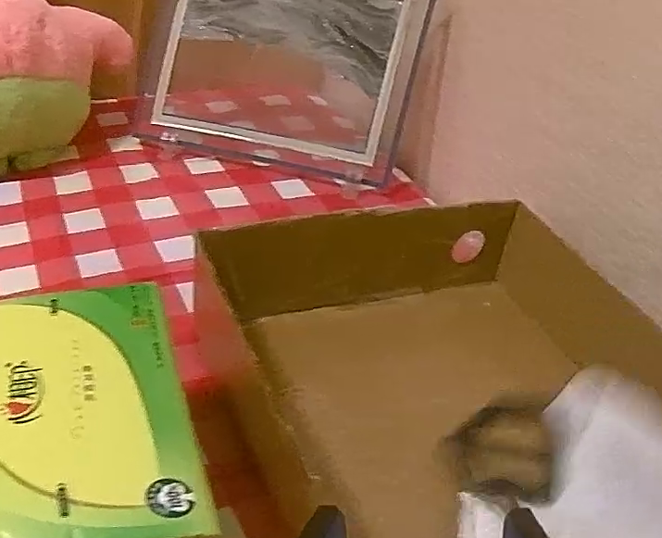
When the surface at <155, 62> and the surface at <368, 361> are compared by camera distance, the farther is the surface at <155, 62>.
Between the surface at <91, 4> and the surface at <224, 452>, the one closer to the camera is the surface at <224, 452>.
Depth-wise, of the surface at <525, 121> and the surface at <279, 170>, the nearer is the surface at <525, 121>.
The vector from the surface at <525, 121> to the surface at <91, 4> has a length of 16.2 in.
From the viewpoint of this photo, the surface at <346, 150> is 21.7 in away.
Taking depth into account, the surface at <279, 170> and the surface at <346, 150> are 2.3 in apart.
